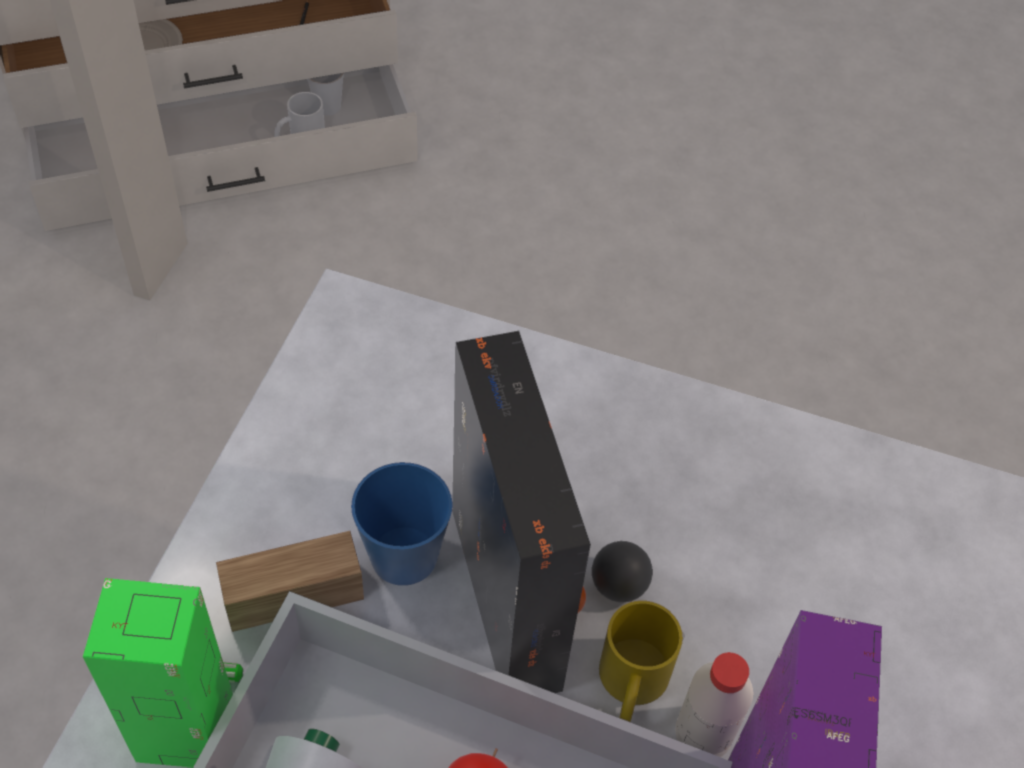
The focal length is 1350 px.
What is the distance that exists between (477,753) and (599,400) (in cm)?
42.0

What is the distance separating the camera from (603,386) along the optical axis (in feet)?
4.63

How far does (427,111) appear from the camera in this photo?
2785 mm

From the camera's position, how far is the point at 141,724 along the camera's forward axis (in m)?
1.08

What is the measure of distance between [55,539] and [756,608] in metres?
1.32

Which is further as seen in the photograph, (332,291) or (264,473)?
(332,291)

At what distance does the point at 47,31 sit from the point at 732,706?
1922mm

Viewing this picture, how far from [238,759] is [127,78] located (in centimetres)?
132.3

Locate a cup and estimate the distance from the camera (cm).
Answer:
[402, 520], 128.9 cm

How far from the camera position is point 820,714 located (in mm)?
871

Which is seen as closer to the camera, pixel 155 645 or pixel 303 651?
pixel 155 645

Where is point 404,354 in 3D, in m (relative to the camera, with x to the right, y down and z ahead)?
(-0.113, -0.031, 1.423)

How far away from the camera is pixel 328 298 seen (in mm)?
1462

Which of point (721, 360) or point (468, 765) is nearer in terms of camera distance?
point (468, 765)

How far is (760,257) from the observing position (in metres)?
2.59

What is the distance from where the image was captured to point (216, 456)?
2276 mm

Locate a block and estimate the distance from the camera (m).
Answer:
(288, 572), 1.208 m

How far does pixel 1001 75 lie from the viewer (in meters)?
2.93

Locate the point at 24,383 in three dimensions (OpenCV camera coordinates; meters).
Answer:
(-0.844, -0.001, 2.345)
